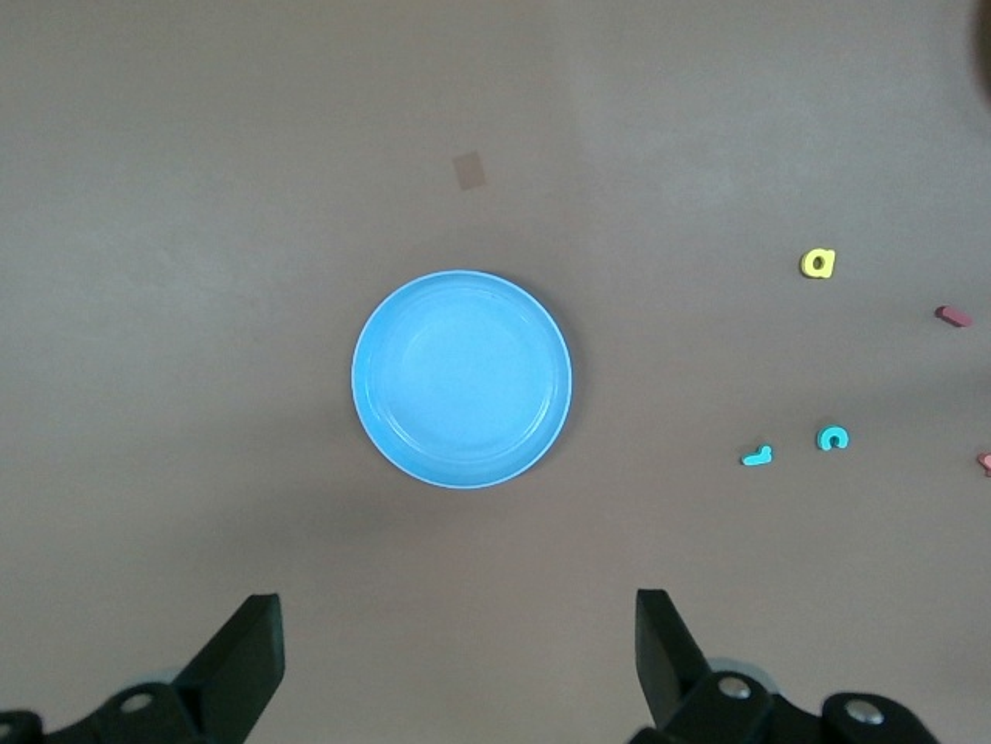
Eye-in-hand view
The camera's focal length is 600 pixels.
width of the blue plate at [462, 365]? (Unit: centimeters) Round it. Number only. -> 20
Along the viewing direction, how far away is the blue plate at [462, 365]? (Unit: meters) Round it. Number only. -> 0.55
